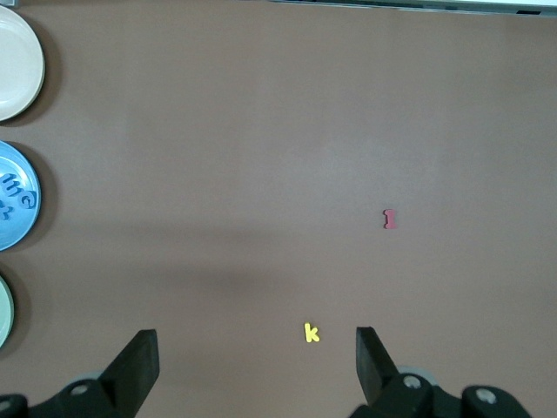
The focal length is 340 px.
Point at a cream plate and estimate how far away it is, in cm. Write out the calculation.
Position in the image: (22, 60)
Edges: (22, 18), (22, 111)
Size in pixels = 111 - 18 = 93 px
True size ≈ 15.3 cm
Distance = focal length * true size / size in pixels = 340 * 15.3 / 93 = 55.9 cm
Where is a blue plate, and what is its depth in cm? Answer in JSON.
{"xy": [20, 189], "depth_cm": 58.5}
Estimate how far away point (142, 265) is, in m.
0.590
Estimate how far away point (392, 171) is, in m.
0.569
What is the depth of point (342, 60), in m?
0.566
